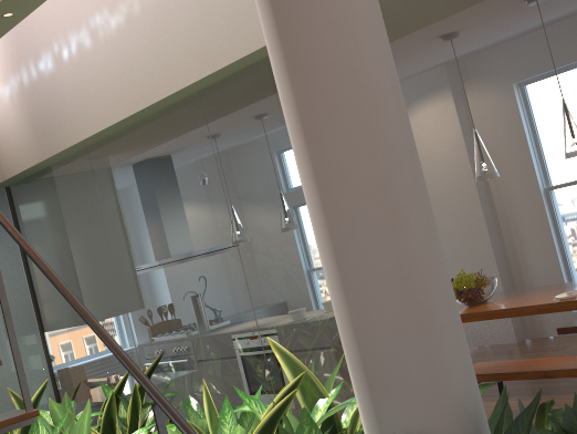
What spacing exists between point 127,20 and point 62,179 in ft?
4.84

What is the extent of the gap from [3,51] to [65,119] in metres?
0.79

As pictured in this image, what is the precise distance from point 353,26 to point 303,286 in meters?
1.91

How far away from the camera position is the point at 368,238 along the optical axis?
2.51 metres

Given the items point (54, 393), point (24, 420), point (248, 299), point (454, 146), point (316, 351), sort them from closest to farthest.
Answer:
point (24, 420) → point (316, 351) → point (248, 299) → point (54, 393) → point (454, 146)

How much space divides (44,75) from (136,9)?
3.53 feet

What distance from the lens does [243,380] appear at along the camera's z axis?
4.75 meters

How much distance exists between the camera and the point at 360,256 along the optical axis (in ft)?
8.26

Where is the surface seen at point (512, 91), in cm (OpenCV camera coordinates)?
(204, -114, 884)

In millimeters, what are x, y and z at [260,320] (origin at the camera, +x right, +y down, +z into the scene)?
(-130, 477, 4559)

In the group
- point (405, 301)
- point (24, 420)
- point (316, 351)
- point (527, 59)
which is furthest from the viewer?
point (527, 59)

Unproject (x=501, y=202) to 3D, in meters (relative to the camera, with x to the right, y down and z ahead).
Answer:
(2.00, -0.14, 9.17)

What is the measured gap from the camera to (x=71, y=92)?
17.3 ft

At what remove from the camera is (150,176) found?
5071 millimetres

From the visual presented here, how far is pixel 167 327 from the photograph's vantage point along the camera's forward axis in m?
5.22

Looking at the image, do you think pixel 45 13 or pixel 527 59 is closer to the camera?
pixel 45 13

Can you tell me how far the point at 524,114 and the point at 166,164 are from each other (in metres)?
4.83

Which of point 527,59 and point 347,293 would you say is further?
point 527,59

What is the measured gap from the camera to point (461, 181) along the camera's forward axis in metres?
9.34

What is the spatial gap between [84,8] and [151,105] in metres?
0.72

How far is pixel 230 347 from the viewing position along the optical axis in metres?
4.79

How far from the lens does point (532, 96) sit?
8.82m

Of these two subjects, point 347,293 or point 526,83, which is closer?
point 347,293
